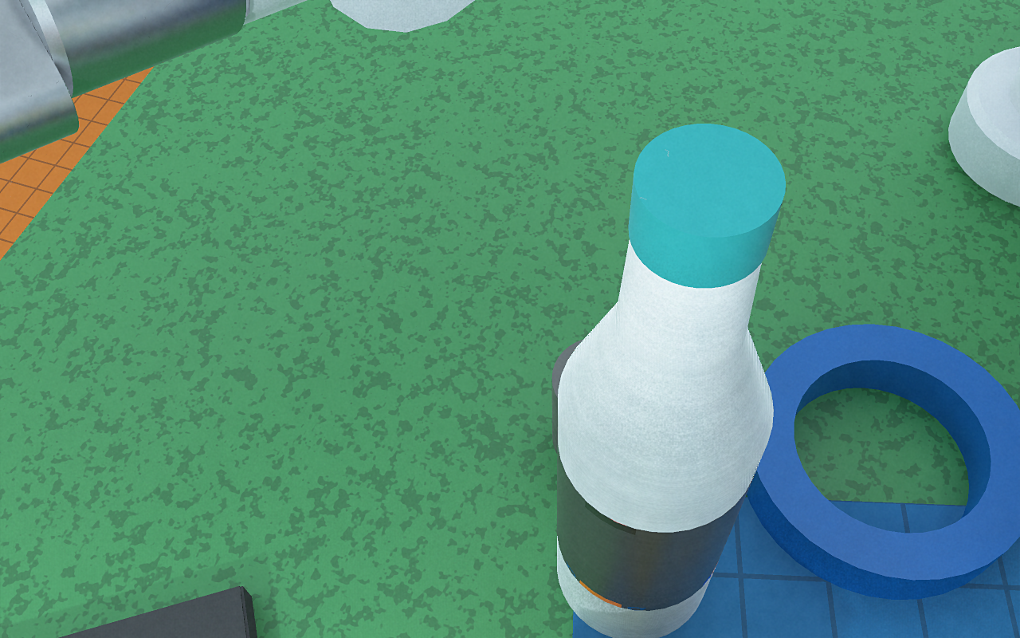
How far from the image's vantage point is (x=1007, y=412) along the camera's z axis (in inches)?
15.33

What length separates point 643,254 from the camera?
0.200 metres

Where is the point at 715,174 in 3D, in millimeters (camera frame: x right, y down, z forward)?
(41, -29, 193)

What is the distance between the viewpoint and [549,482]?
40.7 cm

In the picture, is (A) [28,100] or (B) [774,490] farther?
(B) [774,490]

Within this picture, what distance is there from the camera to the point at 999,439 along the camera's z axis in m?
0.383

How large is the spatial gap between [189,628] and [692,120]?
0.350 meters

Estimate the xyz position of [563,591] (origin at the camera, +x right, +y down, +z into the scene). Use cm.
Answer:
(2.1, 10.6, 37.6)

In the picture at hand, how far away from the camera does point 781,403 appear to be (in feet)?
1.298

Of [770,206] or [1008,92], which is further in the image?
[1008,92]

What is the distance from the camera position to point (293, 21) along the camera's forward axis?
0.575m

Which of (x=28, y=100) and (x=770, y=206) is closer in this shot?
(x=770, y=206)

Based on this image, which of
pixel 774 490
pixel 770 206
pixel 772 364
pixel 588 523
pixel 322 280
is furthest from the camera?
pixel 322 280

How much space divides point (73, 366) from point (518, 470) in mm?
214

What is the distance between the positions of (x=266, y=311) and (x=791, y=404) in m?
0.244

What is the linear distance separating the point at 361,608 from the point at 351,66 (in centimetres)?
31.2

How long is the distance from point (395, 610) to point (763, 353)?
7.76 inches

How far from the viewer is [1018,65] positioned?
0.483 m

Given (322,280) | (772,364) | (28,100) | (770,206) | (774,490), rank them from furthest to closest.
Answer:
(322,280) → (772,364) → (774,490) → (28,100) → (770,206)

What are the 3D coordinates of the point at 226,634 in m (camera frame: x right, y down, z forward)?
(-0.107, 0.119, 0.363)

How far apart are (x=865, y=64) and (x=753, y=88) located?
6.6 centimetres

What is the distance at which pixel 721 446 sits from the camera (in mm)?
245

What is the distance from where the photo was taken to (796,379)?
1.317 ft
